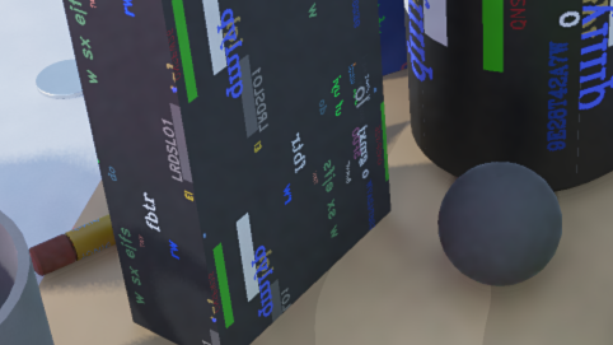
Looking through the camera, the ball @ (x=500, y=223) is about 46 centimetres away.
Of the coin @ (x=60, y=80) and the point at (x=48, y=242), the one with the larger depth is the coin @ (x=60, y=80).
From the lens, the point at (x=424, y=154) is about 55 centimetres away.
